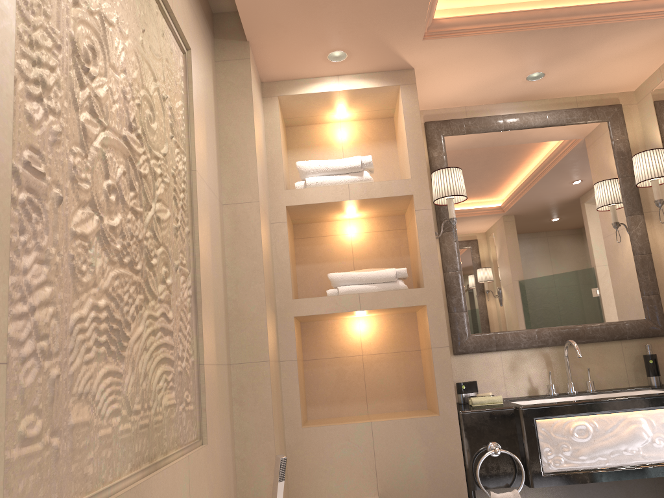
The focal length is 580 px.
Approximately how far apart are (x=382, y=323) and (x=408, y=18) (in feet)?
4.80

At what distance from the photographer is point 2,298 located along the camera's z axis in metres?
0.75

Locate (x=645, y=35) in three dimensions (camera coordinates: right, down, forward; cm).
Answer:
(148, -101, 272)

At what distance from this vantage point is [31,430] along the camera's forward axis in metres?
0.84

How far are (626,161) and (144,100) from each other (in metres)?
2.71

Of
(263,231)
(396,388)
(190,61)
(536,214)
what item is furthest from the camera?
(536,214)

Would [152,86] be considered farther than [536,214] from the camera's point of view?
No

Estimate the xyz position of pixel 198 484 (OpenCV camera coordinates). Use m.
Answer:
(-0.37, 0.66, 1.61)

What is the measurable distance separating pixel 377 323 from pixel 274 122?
1.14 m

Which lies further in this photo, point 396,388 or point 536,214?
point 536,214

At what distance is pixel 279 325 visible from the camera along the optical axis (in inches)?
103

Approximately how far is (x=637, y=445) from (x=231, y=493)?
5.59ft

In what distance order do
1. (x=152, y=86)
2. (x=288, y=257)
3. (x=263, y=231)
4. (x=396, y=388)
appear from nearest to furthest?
(x=152, y=86)
(x=263, y=231)
(x=288, y=257)
(x=396, y=388)

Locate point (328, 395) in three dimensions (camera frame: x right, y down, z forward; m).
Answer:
(-0.02, 0.74, 2.91)

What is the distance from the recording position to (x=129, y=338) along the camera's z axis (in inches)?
49.2

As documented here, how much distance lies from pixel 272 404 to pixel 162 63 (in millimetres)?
1273

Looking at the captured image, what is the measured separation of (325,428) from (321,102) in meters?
1.59

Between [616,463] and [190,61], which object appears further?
[616,463]

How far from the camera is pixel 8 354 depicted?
0.80 meters

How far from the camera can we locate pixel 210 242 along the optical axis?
2047mm

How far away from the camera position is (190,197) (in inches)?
74.5

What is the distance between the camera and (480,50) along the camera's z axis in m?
2.73

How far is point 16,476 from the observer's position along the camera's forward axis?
0.79m
